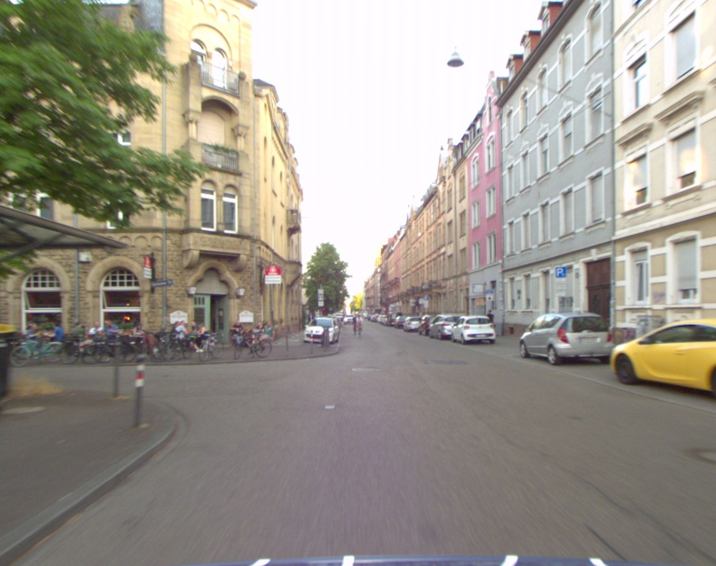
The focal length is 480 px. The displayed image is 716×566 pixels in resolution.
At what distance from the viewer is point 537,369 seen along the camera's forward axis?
14285 millimetres

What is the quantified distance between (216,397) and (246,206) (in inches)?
570

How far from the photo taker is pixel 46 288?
68.5ft

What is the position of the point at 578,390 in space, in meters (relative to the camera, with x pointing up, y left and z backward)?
(-2.36, -4.84, -10.52)

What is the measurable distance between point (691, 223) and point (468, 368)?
8.33m

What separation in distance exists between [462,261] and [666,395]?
35.7 meters

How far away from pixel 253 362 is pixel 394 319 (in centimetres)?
4736

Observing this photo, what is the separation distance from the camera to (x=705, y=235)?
14.6m

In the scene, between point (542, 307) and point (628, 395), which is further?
point (542, 307)

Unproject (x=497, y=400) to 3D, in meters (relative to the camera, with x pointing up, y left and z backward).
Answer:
(-2.24, -2.64, -9.05)

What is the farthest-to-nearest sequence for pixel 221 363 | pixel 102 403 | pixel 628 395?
pixel 221 363, pixel 628 395, pixel 102 403

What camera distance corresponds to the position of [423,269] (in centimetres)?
6704

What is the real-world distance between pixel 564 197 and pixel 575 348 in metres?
12.4

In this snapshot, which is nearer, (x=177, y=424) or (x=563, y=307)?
(x=177, y=424)

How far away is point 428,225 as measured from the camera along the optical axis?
6274 cm

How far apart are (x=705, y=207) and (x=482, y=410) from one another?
11.3 metres

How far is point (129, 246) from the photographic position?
821 inches

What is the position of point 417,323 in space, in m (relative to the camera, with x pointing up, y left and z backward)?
(-3.92, -5.60, -45.47)

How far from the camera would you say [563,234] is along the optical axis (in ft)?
78.7

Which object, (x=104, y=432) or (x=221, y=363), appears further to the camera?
(x=221, y=363)

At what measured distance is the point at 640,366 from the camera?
10072 millimetres

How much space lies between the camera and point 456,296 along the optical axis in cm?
4638

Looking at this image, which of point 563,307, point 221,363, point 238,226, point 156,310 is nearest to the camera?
point 221,363
